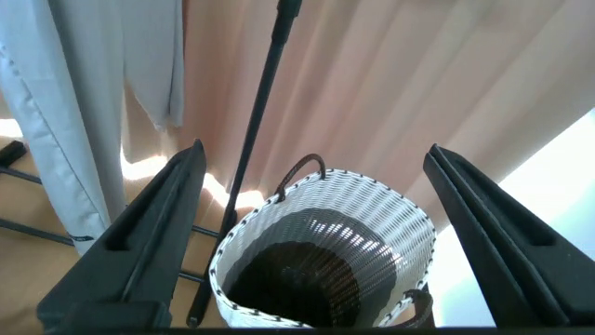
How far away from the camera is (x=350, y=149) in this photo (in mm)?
983

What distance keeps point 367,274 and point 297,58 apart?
23.88 inches

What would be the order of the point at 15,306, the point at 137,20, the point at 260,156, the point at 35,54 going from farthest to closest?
the point at 260,156 → the point at 15,306 → the point at 137,20 → the point at 35,54

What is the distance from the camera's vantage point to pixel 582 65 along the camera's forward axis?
2.153 feet

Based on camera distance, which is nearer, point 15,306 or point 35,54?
point 35,54

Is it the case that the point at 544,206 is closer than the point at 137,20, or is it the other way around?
the point at 137,20

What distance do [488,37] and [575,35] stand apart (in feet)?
0.555

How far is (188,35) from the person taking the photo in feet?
2.447

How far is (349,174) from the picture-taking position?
27.62 inches

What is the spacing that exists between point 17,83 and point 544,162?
1.040 meters

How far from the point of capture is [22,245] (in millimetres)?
793

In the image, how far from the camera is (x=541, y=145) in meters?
0.758

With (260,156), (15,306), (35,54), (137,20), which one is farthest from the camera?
(260,156)

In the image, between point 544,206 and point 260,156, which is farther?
point 260,156

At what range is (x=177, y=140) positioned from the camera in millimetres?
988

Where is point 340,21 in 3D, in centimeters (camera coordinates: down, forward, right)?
(-34.5, 69.8, 10.5)

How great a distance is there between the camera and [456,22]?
68.0 cm

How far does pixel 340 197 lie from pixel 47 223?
822 millimetres

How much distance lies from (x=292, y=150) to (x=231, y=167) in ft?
0.780

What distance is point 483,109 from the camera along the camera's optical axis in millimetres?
829

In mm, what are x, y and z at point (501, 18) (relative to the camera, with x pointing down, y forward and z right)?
(-341, 666, 463)

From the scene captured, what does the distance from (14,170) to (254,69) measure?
775mm

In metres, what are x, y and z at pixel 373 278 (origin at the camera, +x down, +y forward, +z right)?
(0.294, 0.808, 0.209)
